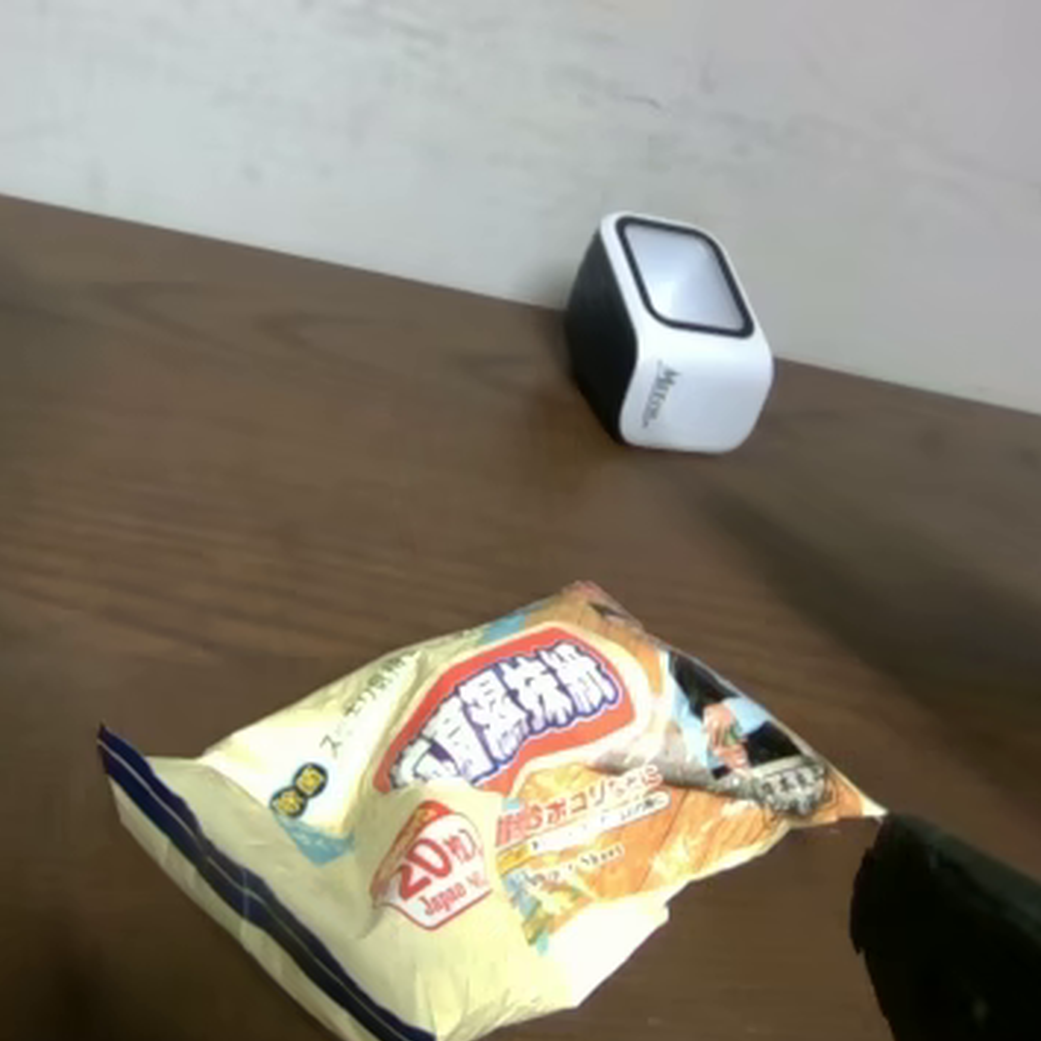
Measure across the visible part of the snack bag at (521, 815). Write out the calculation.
Physical size ~ 17.5 cm
Endpoints: (208, 912), (788, 733)
Size in pixels = sqrt((788 - 208)**2 + (912 - 733)**2) = 607 px
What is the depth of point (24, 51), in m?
0.508
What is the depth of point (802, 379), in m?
0.661
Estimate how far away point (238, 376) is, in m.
0.464
